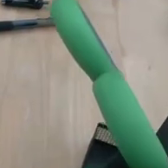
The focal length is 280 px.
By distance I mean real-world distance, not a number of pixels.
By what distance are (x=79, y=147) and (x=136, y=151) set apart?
0.213m

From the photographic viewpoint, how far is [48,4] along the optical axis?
1.380 ft

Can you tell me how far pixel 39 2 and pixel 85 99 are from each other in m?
0.169

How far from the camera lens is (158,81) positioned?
361 millimetres

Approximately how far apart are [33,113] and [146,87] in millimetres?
144

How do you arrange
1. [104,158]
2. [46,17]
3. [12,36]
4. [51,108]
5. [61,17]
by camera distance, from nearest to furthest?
[61,17]
[104,158]
[51,108]
[12,36]
[46,17]

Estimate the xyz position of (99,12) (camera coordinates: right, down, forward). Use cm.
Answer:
(2.6, -10.8, 43.3)

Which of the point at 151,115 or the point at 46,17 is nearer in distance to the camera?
the point at 151,115

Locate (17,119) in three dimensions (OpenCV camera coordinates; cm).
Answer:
(-6.5, 3.7, 29.3)

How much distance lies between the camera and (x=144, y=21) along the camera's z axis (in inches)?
17.35

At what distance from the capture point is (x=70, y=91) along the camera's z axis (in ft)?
1.072

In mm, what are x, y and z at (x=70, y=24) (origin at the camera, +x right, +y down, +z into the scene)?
(-4, -18, 88)

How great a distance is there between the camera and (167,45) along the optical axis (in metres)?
0.413

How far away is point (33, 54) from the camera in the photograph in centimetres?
35.4

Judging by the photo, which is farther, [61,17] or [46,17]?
[46,17]

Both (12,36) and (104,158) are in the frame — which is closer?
(104,158)

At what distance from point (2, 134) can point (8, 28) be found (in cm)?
14.8

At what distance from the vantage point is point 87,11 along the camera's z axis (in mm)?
428

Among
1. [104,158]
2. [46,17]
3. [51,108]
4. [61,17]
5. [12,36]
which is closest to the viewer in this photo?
[61,17]

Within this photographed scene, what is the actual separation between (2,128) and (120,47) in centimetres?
19.3

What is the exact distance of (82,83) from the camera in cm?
33.7

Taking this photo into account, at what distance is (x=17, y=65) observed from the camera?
0.339 metres

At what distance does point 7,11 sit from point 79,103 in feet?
0.554
